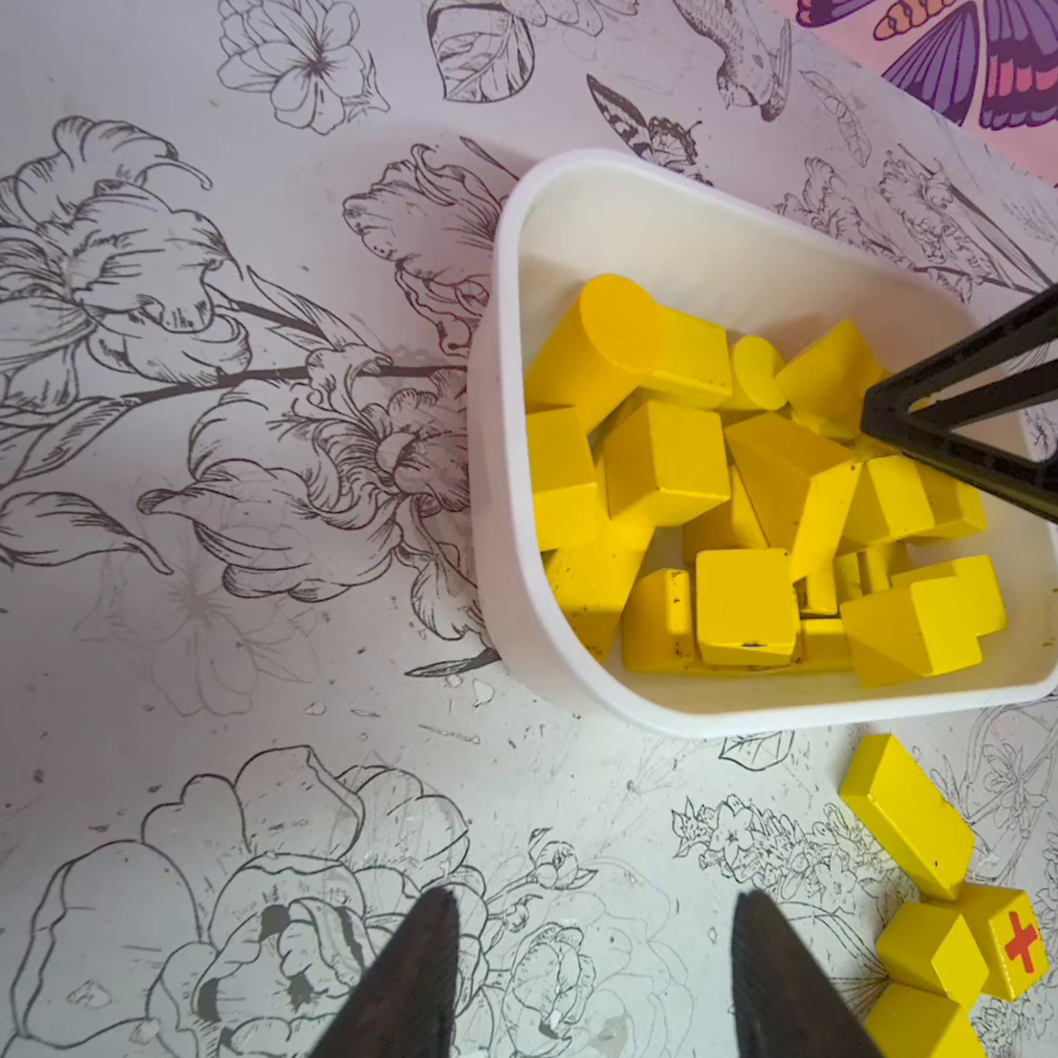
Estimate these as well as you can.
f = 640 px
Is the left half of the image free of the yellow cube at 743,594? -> Yes.
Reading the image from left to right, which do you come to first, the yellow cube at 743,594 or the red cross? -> The yellow cube.
